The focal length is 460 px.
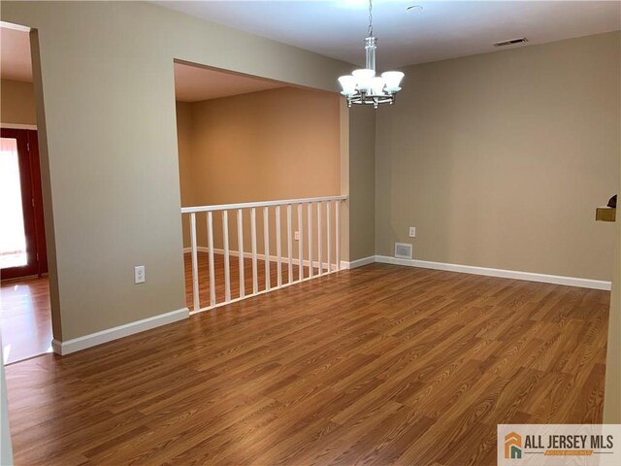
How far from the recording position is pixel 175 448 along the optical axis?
1.89 meters

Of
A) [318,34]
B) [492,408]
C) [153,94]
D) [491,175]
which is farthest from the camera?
[491,175]

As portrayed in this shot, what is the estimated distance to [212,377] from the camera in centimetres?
255

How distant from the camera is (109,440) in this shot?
196 cm

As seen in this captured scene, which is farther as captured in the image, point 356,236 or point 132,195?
point 356,236

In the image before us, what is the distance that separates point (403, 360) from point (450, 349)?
37 cm

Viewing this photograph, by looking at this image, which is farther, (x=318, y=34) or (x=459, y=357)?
(x=318, y=34)

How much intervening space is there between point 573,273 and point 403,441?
3.31 m

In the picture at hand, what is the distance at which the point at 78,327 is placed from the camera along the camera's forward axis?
116 inches

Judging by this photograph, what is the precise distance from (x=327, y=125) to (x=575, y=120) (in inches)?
104

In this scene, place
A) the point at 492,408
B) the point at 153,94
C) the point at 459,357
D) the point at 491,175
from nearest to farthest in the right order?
the point at 492,408
the point at 459,357
the point at 153,94
the point at 491,175

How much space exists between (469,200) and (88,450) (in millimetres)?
4242

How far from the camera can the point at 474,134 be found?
484 cm

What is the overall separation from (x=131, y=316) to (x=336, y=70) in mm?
3219

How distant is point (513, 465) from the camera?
177 cm

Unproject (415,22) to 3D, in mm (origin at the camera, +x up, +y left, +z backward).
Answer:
(1690, -847, -3668)

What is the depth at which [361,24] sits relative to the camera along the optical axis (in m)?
3.68

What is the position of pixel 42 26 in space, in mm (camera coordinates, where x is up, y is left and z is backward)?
(1205, 1568, -2664)

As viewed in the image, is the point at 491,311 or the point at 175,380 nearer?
the point at 175,380

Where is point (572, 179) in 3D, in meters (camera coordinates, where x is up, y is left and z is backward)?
(0.51, -2.48, -4.31)

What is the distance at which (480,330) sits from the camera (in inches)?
127

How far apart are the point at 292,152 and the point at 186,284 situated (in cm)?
222

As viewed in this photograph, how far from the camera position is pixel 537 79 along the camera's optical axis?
174 inches
